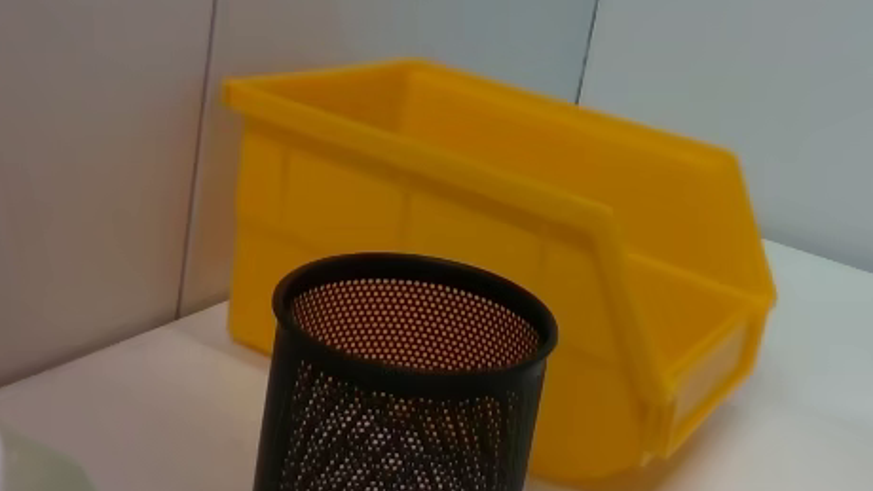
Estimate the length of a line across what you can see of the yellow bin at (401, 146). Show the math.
True span ≈ 23.4 cm
Edges: (238, 195), (757, 350)
Span in the image = sqrt((757 - 238)^2 + (350 - 195)^2) = 542 px
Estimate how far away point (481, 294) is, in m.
0.37
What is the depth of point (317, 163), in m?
0.47
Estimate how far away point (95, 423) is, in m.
0.44
